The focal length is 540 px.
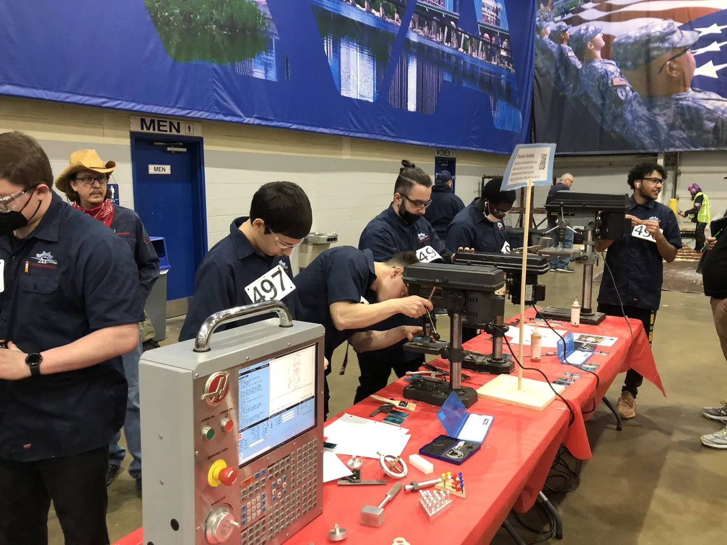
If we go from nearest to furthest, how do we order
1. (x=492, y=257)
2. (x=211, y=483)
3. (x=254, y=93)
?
(x=211, y=483) → (x=492, y=257) → (x=254, y=93)

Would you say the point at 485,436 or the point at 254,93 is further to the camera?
the point at 254,93

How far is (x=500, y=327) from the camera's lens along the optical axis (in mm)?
1763

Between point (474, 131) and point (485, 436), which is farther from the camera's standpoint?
point (474, 131)

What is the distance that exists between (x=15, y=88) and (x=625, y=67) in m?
9.22

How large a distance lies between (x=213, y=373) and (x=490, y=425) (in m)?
0.99

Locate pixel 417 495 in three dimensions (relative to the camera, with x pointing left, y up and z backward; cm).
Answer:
(-12, -48, -117)

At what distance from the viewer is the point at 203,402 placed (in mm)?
773

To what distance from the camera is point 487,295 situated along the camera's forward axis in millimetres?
1565

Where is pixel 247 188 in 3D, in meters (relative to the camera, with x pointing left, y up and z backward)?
(1.14, 0.83, -5.34)

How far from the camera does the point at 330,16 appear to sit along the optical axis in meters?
5.72

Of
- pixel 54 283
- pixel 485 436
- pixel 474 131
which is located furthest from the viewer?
pixel 474 131

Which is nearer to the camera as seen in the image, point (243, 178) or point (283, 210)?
point (283, 210)

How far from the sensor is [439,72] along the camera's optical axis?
301 inches

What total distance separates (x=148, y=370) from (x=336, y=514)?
53cm

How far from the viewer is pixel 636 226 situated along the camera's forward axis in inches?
114

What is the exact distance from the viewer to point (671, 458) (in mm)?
2650

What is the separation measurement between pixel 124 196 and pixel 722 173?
9280 millimetres

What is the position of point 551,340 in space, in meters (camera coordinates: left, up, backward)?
(-0.83, -0.30, -2.38)

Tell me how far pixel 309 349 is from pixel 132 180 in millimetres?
3880

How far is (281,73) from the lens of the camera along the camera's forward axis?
16.9 ft

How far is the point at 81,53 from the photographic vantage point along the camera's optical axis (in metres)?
3.62

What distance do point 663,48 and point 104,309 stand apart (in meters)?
10.2
